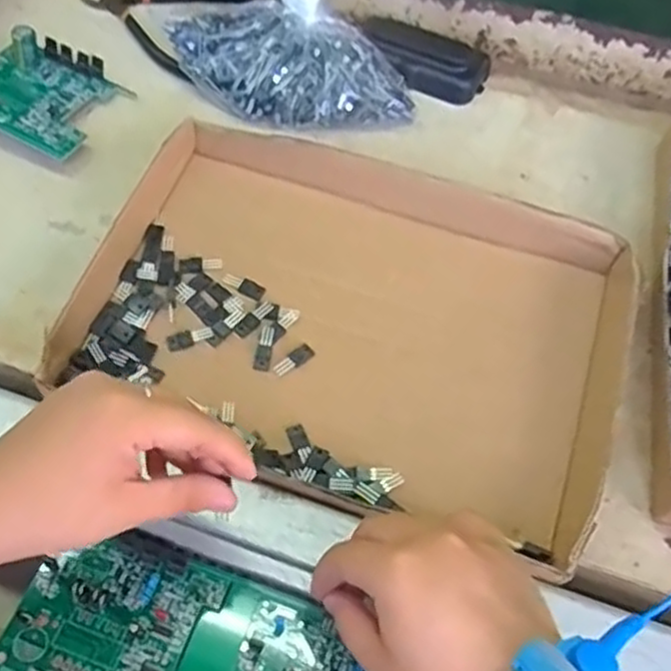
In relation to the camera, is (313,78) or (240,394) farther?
(313,78)

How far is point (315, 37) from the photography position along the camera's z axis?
1.831 ft

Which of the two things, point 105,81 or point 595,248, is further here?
point 105,81

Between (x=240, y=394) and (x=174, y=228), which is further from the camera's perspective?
(x=174, y=228)

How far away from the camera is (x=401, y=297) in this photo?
477 millimetres

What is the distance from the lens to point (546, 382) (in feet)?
1.50

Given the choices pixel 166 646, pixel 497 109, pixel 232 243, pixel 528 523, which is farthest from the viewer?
pixel 497 109

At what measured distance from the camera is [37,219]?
49.8cm

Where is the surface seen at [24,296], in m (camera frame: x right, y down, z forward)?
(-0.207, -0.026, 0.463)

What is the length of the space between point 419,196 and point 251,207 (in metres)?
0.11

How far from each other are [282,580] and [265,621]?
2.3 centimetres

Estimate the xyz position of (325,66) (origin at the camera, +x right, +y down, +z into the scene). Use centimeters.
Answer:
(-1.0, -19.9, 55.4)

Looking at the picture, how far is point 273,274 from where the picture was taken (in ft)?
1.56

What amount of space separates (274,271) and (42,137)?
0.21m

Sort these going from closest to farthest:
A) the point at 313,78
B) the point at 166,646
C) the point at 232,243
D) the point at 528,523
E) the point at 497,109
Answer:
the point at 166,646 → the point at 528,523 → the point at 232,243 → the point at 313,78 → the point at 497,109

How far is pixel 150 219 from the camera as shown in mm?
482

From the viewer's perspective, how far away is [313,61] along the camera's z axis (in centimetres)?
55.3

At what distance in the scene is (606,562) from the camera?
0.41 m

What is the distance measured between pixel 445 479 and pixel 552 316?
0.441 ft

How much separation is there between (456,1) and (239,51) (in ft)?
0.59

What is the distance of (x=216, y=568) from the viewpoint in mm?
363

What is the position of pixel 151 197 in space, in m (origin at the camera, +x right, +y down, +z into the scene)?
(-0.123, -0.091, 0.476)

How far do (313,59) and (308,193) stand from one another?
123 millimetres
